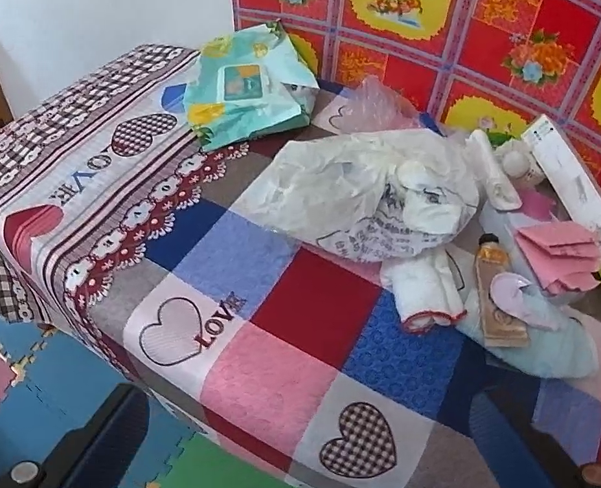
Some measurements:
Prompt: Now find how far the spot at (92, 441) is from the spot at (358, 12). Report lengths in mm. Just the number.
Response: 483

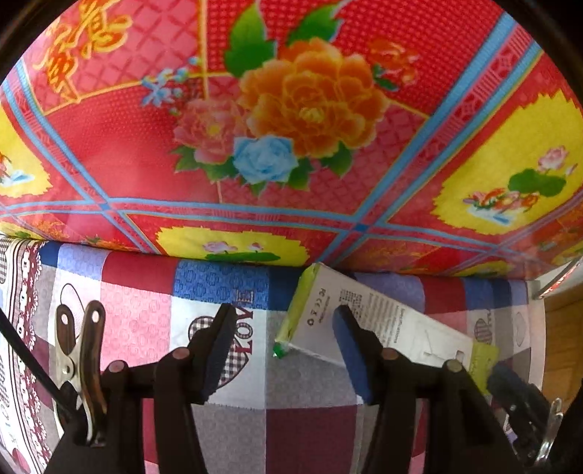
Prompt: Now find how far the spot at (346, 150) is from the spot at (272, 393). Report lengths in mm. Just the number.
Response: 162

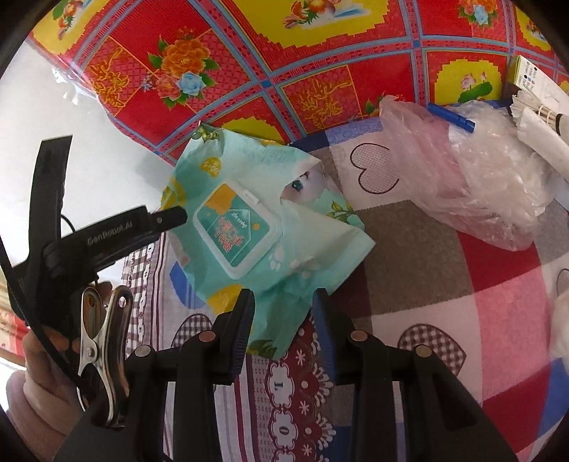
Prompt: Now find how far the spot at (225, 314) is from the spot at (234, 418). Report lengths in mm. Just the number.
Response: 124

